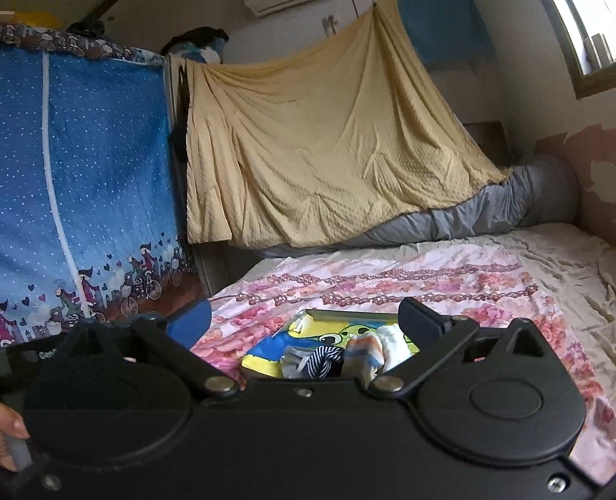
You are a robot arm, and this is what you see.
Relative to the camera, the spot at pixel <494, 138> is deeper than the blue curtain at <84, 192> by 50 centimeters.
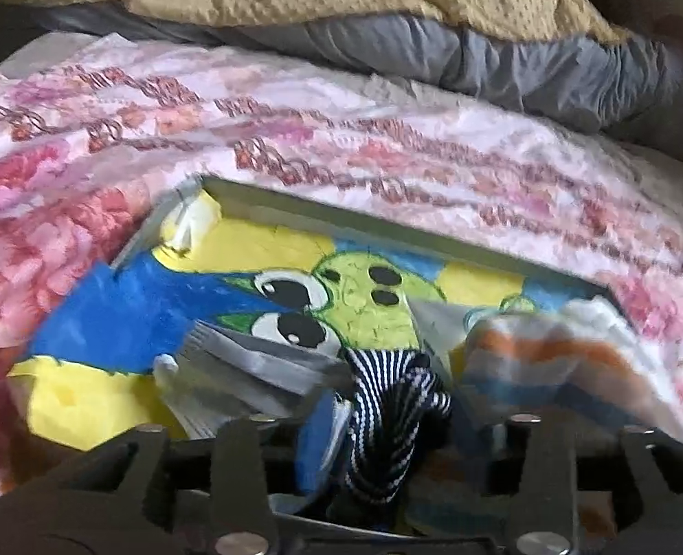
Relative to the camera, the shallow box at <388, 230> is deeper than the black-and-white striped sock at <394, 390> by 18 centimeters.
